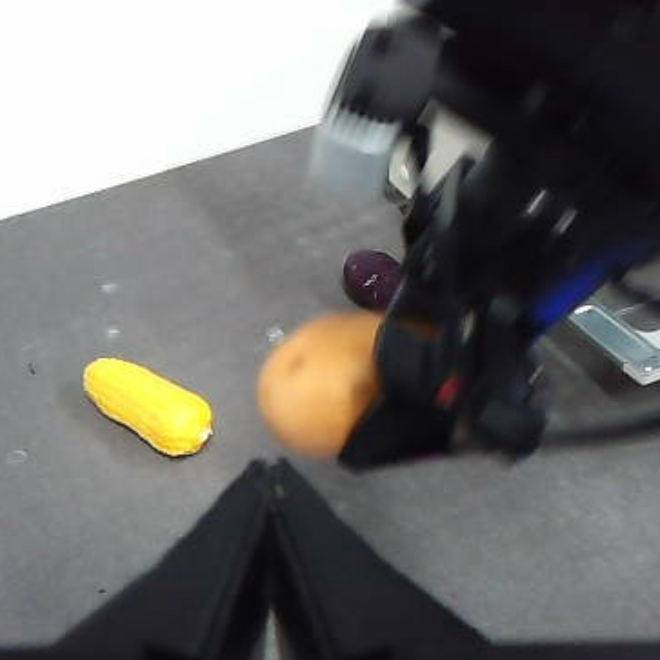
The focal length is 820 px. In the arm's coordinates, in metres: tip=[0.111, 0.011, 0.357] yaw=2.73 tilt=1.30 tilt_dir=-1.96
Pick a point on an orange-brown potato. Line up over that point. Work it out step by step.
Orange-brown potato: pixel (317, 380)
Spot straight below the gripper: below the image
Gap right in the image ~ 0.008 m
Gap up in the image ~ 0.175 m
Image right, in the arm's axes = (cos(yaw), sin(yaw)) = (cos(2.73), sin(2.73)) = (-0.916, 0.400)
Image up, in the arm's axes = (-sin(yaw), cos(yaw)) = (-0.400, -0.916)
Move = gap right * image right + gap up * image up = 0.008 * (-0.916, 0.400) + 0.175 * (-0.400, -0.916) = (-0.077, -0.157) m
New position = tip + move = (0.111, 0.011) + (-0.077, -0.157) = (0.034, -0.146) m
Distance to move = sqrt((-0.077)**2 + (-0.157)**2) = 0.175 m
Lined up to begin with (within 0.02 m)? 0.175 >= 0.02, so no
